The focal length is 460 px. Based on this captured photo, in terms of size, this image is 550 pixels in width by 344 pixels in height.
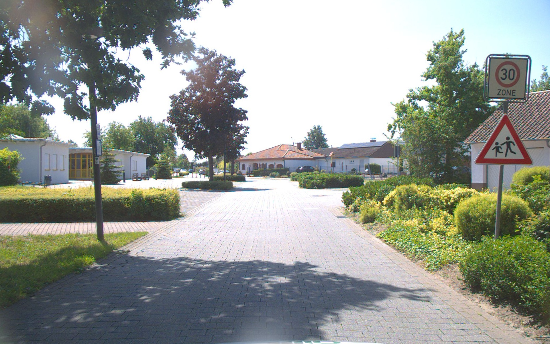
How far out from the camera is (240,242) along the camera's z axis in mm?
9678

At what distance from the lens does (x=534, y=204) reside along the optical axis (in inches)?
398

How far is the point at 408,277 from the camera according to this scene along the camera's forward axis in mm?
6652

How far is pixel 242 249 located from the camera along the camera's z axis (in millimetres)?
8738

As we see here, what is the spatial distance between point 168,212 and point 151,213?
0.66 meters

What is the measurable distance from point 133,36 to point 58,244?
4.71 meters

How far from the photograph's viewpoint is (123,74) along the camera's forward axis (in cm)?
779

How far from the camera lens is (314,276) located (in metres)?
6.49

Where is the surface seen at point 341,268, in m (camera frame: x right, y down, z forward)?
(0.96, 1.46, 7.12)

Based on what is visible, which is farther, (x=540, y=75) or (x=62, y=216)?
(x=540, y=75)

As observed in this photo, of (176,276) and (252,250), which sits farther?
(252,250)

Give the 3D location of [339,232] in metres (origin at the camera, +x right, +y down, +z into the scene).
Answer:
(1.45, 1.46, 11.19)

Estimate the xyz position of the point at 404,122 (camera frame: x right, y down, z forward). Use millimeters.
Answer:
(7505, -2670, 27860)

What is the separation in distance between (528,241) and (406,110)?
81.9 ft

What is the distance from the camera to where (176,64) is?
775cm

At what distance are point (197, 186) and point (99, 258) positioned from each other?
27163mm

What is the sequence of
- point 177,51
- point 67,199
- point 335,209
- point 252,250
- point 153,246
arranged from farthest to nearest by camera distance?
point 335,209 > point 67,199 > point 153,246 > point 252,250 > point 177,51

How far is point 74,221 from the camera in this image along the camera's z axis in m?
13.1

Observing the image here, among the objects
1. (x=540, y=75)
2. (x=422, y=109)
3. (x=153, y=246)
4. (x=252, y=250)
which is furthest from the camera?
(x=540, y=75)

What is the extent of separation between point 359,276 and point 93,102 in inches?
228

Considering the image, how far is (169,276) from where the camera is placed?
6720mm

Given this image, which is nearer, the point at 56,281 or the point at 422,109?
the point at 56,281

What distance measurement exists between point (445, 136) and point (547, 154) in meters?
7.64
